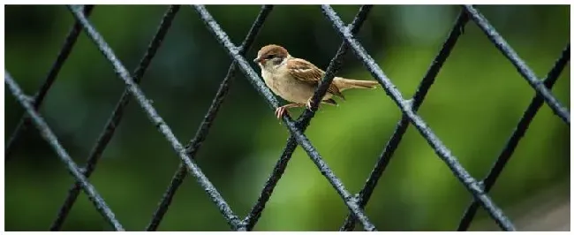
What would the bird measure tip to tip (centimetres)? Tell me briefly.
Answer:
Around 13 centimetres long.
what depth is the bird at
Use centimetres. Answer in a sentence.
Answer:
Its depth is about 135 centimetres.
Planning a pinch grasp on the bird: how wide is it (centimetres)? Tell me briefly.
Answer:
Close to 7 centimetres.
